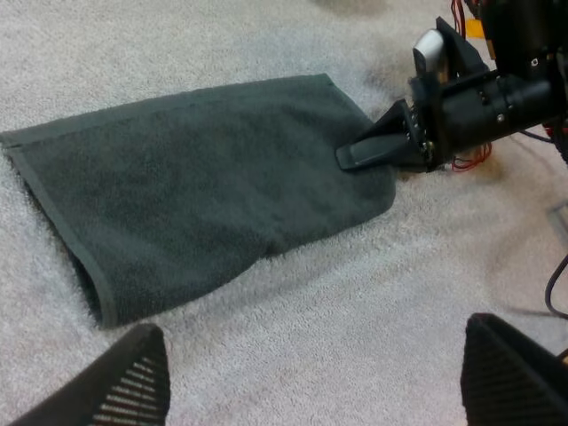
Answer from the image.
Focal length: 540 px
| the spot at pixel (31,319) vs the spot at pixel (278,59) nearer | spot at pixel (31,319) |
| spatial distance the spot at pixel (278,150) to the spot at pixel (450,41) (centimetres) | 18 |
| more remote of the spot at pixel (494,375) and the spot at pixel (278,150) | spot at pixel (278,150) |
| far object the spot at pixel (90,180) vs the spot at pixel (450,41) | spot at pixel (450,41) |
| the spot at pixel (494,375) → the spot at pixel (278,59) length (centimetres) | 45 |
